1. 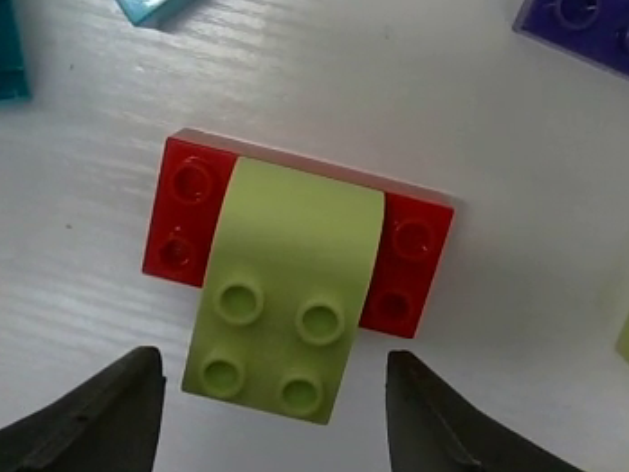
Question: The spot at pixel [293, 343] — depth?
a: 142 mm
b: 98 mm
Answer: a

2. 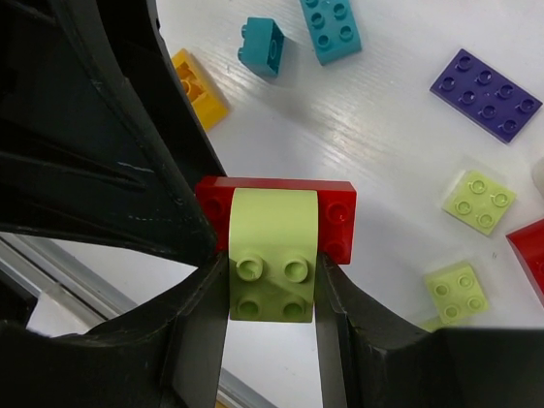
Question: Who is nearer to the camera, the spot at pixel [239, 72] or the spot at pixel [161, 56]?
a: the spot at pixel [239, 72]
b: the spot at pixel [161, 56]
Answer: b

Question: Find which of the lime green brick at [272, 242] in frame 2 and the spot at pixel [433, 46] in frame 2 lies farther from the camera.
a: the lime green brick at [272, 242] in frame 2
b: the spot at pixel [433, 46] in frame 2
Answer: b

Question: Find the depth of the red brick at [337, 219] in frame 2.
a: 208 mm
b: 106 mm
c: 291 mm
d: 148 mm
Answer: d

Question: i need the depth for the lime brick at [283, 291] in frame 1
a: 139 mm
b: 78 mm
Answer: a

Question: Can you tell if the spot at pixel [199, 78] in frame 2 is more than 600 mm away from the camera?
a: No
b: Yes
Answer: a

